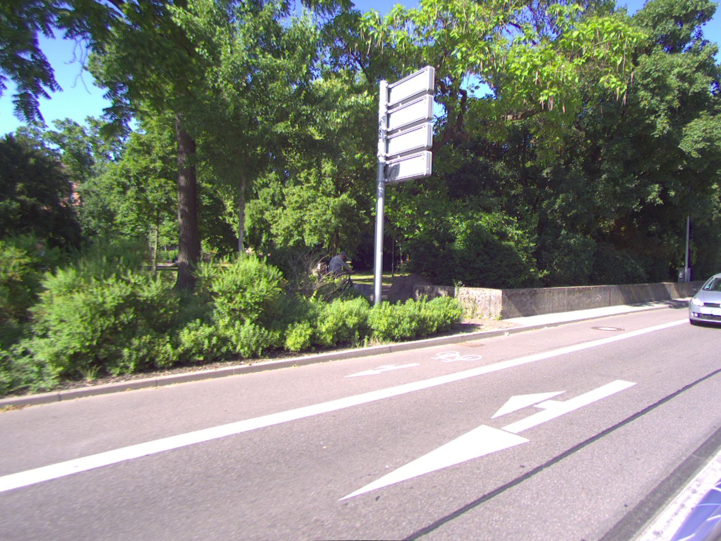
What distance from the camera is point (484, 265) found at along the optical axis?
13.5 meters

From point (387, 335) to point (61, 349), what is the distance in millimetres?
5208

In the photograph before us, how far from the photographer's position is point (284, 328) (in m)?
7.43

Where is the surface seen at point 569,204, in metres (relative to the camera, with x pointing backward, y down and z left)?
(-17.87, -2.58, -8.43)

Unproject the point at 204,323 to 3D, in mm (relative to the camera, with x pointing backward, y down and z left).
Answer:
(-6640, 749, 2296)

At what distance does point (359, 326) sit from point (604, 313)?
947cm

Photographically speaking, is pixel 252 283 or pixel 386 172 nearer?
pixel 252 283

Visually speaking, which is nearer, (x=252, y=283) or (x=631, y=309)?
(x=252, y=283)

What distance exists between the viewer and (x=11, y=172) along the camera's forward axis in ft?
114

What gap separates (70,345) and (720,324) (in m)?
14.8

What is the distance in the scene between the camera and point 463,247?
13509 millimetres

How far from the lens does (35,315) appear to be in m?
5.64

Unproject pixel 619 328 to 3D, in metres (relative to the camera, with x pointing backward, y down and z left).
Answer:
(-11.03, 1.40, -6.44)

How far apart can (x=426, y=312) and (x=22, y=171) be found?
36242 millimetres

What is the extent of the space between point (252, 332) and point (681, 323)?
1183cm

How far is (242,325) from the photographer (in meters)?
7.05

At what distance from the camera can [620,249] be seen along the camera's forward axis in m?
20.3

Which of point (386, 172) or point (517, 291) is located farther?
point (517, 291)

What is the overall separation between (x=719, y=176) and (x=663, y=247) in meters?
4.44

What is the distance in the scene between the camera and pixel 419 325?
29.3ft

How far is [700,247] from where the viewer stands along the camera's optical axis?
25574 millimetres

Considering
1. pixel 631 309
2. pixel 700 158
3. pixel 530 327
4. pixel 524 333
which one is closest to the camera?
pixel 524 333

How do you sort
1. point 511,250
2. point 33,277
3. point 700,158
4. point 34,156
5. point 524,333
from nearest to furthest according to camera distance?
point 33,277, point 524,333, point 511,250, point 700,158, point 34,156
